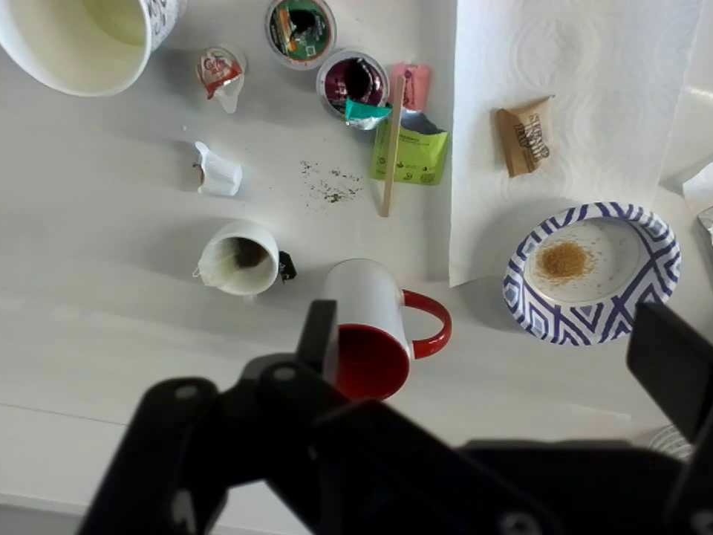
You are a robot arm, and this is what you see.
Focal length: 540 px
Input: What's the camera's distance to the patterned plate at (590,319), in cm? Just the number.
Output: 51.5
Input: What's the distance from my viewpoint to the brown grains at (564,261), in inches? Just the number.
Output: 19.6
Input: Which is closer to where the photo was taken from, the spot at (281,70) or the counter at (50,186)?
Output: spot at (281,70)
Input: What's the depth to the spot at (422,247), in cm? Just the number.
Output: 50.5
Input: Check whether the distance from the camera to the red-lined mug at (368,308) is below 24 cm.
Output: No
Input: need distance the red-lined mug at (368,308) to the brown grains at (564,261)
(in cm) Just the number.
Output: 19.4
